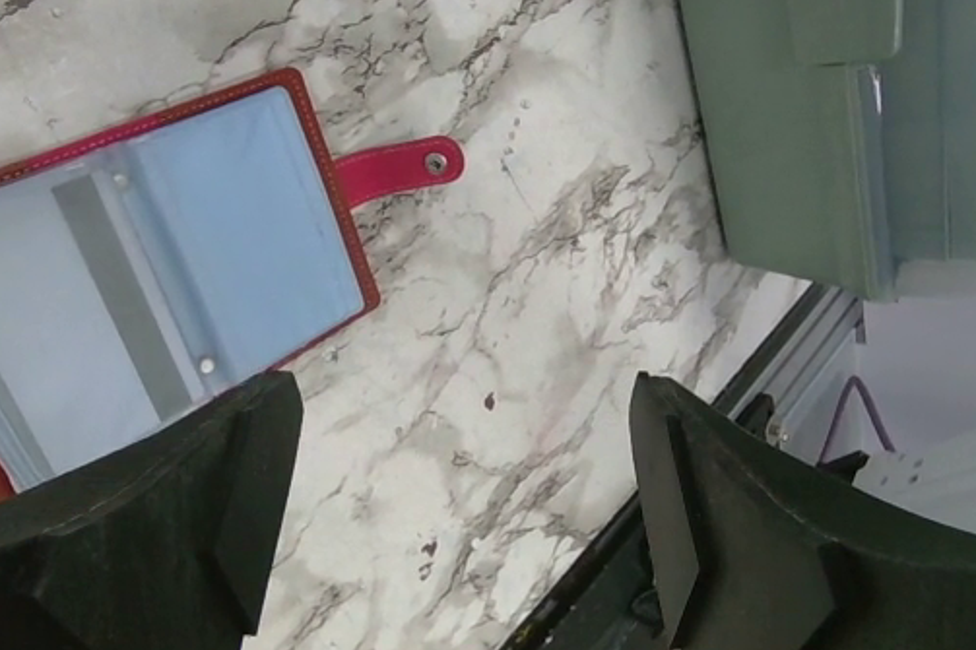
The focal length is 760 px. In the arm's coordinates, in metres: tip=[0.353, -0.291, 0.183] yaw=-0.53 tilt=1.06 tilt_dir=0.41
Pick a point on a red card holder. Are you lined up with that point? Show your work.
Red card holder: at (359, 179)
Going straight down, the gripper lands at: (144, 322)
Gap right in the image ≈ 0.092 m
Gap up in the image ≈ 0.051 m
Image right, in the arm's axes = (cos(yaw), sin(yaw)) = (cos(-0.53), sin(-0.53)) = (0.863, -0.506)
Image up, in the arm's axes = (-sin(yaw), cos(yaw)) = (0.506, 0.863)
Move = gap right × image right + gap up × image up = 0.092 × (0.863, -0.506) + 0.051 × (0.506, 0.863) = (0.105, -0.003) m
New position = tip + move = (0.353, -0.291) + (0.105, -0.003) = (0.458, -0.294) m
Length of the move = √(0.105² + (-0.003)²) = 0.105 m
Lined up (within 0.02 m)? 0.105 ≥ 0.02, so no
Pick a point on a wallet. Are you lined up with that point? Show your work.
Wallet: at (66, 297)
Going straight down, the gripper lands at: (144, 322)
Gap right in the image ≈ -0.024 m
Gap up in the image ≈ 0.010 m
Image right, in the arm's axes = (cos(yaw), sin(yaw)) = (cos(-0.53), sin(-0.53)) = (0.863, -0.506)
Image up, in the arm's axes = (-sin(yaw), cos(yaw)) = (0.506, 0.863)
Move = gap right × image right + gap up × image up = -0.024 × (0.863, -0.506) + 0.010 × (0.506, 0.863) = (-0.016, 0.021) m
New position = tip + move = (0.353, -0.291) + (-0.016, 0.021) = (0.337, -0.270) m
Length of the move = √((-0.016)² + 0.021²) = 0.026 m
Lined up (within 0.02 m)? 0.026 ≥ 0.02, so no
